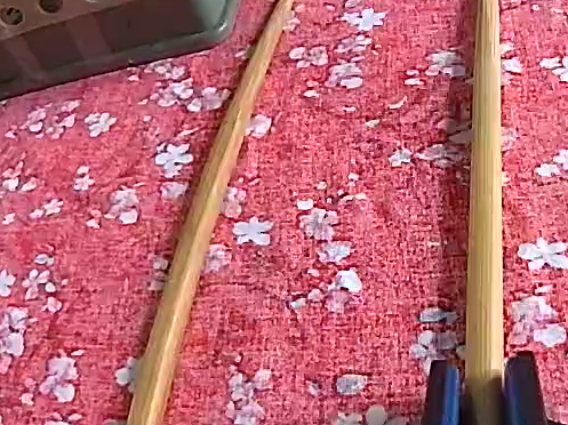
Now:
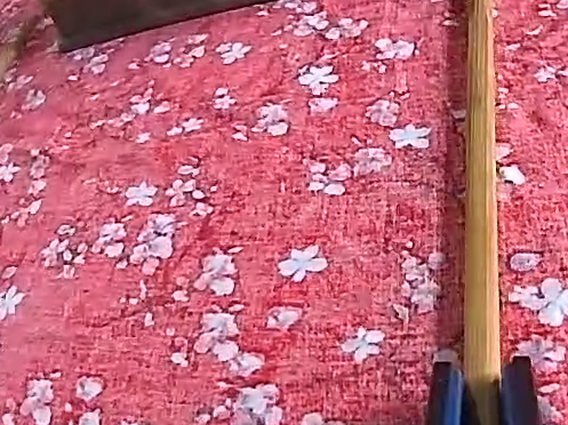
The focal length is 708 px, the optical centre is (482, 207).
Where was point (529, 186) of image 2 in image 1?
[365, 296]
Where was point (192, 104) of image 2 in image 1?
[55, 183]
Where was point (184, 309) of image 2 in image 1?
[29, 413]
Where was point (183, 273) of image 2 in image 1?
[31, 375]
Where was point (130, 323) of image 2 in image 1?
out of view
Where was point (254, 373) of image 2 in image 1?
out of view
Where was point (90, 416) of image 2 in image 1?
out of view
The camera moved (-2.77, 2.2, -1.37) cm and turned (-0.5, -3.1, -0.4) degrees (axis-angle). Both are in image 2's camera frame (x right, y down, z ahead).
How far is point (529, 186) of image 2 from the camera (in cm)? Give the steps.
In image 1: (365, 296)
Lens distortion: small
With the camera's turn undone = (365, 296) rotated by (0.5, 3.1, 0.4) degrees = (404, 288)
Disparity in x = 404 - 529 = -125 px
Pixels from centre = 404 - 482 = -78 px
Depth = (focal length * move right - pixels from centre * move ahead) / disparity = (708 * (-2.77) - (-78) * (-1.37)) / (-125) = (-1961.16 - 106.86) / (-125) = -2068.02 / (-125) = 16.5 cm
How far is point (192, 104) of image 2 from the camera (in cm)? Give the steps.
In image 1: (55, 183)
Lens distortion: too large to triangulate
Estimated depth ≈ 20.3 cm
